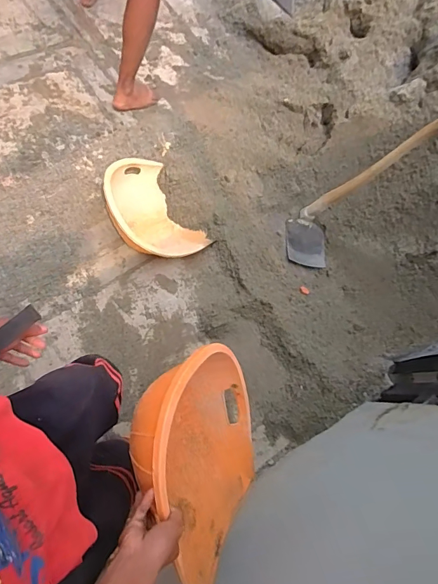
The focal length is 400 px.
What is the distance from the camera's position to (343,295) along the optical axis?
1.62 metres

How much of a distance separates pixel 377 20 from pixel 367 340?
1.27m

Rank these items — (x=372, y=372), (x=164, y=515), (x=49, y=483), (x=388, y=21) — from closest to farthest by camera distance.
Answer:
(x=49, y=483)
(x=164, y=515)
(x=372, y=372)
(x=388, y=21)

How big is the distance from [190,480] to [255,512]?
0.27m

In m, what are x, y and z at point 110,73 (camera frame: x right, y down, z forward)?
(-0.483, -0.950, 1.737)

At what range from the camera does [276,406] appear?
4.478 ft

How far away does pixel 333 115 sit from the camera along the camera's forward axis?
1.73 meters

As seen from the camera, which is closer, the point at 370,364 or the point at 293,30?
the point at 370,364

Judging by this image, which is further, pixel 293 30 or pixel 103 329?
pixel 293 30

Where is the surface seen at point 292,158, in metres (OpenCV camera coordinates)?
(0.285, -0.547, 1.748)

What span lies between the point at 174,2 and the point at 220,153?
95.5cm

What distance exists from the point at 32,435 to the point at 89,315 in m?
0.87

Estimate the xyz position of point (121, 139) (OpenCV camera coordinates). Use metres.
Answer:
(-0.404, -0.617, 1.617)

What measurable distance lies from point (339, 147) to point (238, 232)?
53.4 cm

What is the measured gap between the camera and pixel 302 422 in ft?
4.35

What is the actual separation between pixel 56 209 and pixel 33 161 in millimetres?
220

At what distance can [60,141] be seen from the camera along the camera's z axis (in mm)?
1518

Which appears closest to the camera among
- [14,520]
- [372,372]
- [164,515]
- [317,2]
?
[14,520]

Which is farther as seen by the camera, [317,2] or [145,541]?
[317,2]

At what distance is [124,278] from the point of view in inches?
56.05

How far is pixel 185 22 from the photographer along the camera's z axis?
1998 millimetres

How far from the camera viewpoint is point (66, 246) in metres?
1.41

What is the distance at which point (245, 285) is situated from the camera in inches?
58.88
